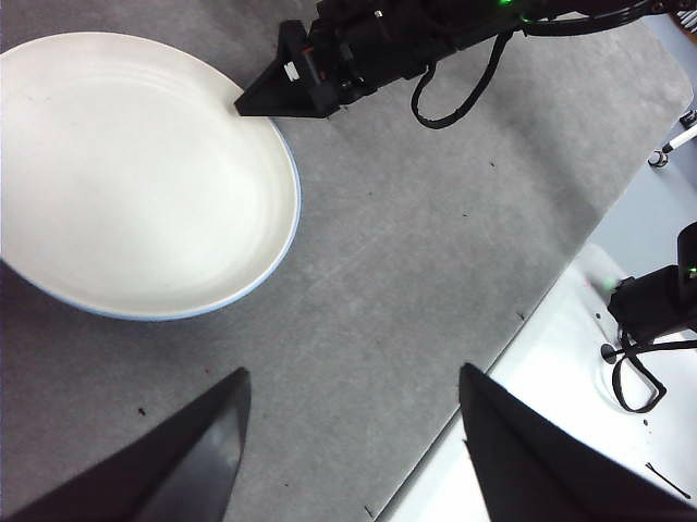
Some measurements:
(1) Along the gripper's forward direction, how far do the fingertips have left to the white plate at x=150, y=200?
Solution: 0.205 meters
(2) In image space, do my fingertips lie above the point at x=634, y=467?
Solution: Yes
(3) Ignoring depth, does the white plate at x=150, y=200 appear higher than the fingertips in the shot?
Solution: Yes
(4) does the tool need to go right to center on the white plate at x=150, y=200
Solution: No
